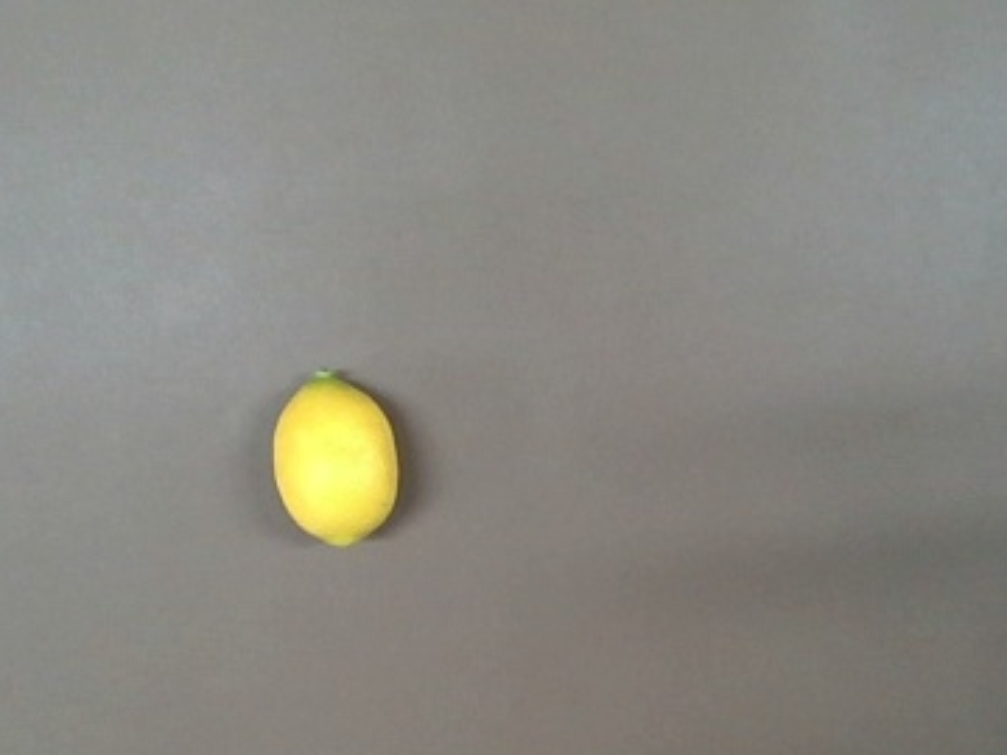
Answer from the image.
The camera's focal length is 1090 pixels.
Q: How long is the whole lemon at 331,440 in reality? Measure in cm. Round it.
A: 8 cm.
Q: How much jaw opening does the whole lemon at 331,440 require? Measure in cm. Round it.
A: 6 cm.
